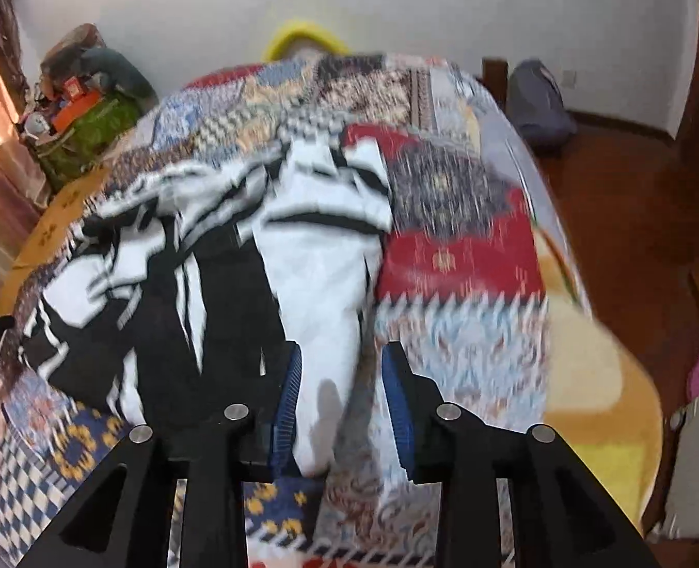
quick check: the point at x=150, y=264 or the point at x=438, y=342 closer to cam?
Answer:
The point at x=438, y=342.
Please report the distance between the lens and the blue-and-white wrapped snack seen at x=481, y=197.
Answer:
Not in frame.
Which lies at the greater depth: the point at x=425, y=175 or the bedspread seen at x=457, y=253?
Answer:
The point at x=425, y=175.
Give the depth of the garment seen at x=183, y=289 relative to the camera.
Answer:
Around 221 millimetres.
